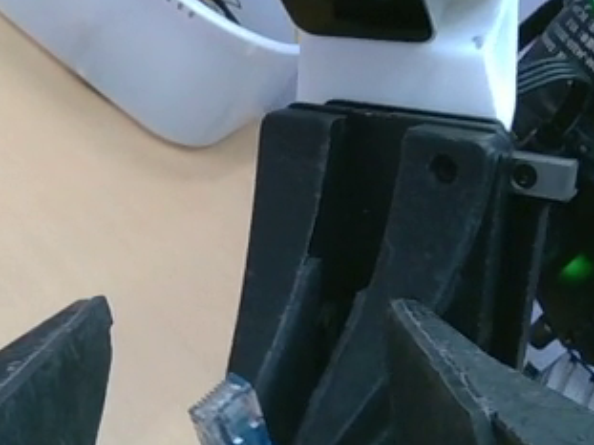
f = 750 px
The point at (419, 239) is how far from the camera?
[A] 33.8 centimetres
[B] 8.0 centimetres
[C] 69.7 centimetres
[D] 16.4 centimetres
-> [D] 16.4 centimetres
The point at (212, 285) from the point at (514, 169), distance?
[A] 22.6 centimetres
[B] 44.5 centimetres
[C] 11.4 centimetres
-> [B] 44.5 centimetres
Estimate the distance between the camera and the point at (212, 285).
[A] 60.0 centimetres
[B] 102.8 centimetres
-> [A] 60.0 centimetres
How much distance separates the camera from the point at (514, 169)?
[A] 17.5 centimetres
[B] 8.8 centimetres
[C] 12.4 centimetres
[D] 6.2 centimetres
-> [A] 17.5 centimetres
